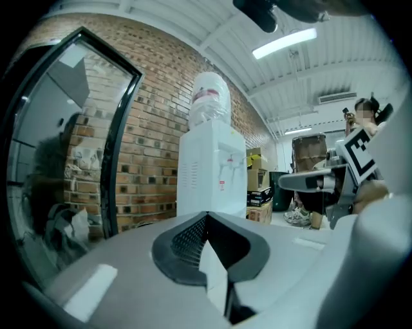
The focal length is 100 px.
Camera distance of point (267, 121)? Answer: 3.28 m
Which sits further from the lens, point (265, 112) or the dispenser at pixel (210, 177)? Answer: point (265, 112)
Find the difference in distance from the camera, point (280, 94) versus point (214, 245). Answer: 2.09 m
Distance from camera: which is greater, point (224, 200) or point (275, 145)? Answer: point (275, 145)
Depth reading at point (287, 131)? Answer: 3.85 m
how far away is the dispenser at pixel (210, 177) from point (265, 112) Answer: 4.08 m
